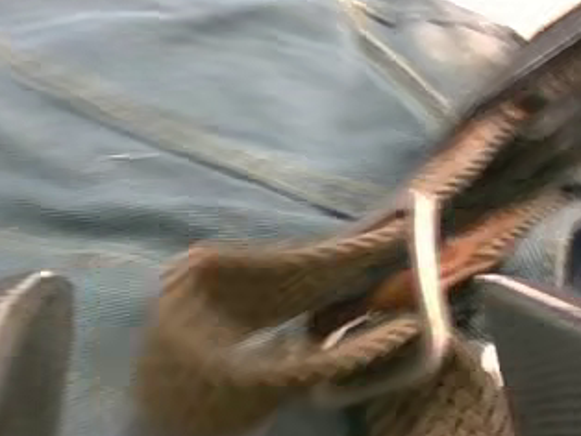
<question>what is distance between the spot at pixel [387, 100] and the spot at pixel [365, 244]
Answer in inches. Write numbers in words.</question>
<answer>six inches</answer>
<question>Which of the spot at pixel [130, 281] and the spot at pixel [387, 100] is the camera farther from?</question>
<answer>the spot at pixel [387, 100]</answer>
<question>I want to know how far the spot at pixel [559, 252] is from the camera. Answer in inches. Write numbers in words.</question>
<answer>eight inches</answer>
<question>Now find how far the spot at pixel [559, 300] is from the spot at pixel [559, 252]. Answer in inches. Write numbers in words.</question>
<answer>five inches</answer>
